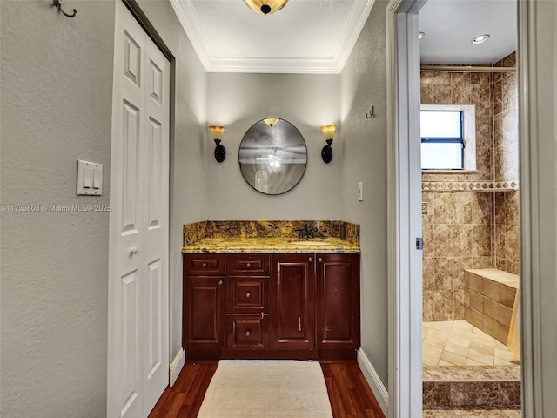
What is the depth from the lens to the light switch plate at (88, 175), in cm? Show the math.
Opposite edges: (89, 161), (89, 195)
Real span parallel to the image plane ≈ 12.8 cm
Span in the image = 195 − 161 = 34 px
Focal length ≈ 280 px
Distance = focal length × real span ÷ span in the image = 280 × 12.8 ÷ 34 = 105.4 cm
